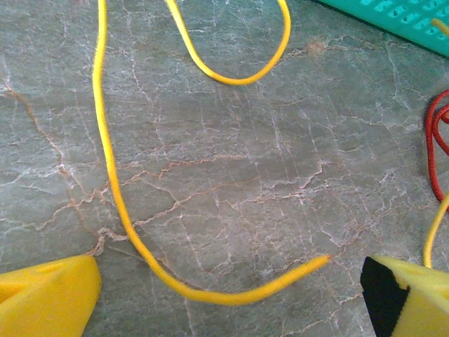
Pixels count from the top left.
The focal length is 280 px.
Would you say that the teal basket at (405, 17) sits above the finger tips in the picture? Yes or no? Yes.
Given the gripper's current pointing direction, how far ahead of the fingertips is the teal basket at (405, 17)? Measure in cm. Something like 12.6 centimeters.
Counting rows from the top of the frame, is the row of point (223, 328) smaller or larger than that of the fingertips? The row number is larger for point (223, 328).
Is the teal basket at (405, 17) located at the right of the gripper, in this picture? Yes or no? Yes
